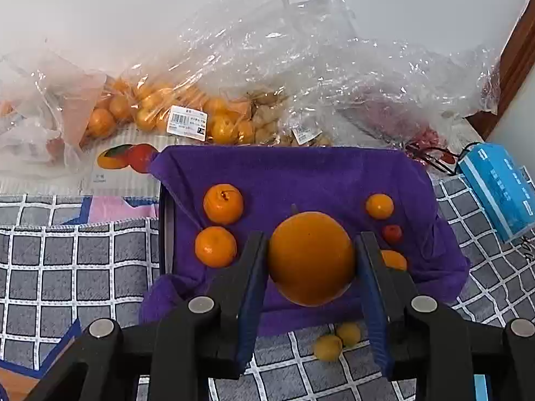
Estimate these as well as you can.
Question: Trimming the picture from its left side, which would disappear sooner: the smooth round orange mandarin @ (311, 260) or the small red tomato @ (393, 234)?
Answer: the smooth round orange mandarin

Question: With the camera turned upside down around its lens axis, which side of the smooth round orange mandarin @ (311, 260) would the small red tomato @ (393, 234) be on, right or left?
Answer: left

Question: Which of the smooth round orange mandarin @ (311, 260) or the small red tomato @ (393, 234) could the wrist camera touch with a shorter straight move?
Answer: the smooth round orange mandarin

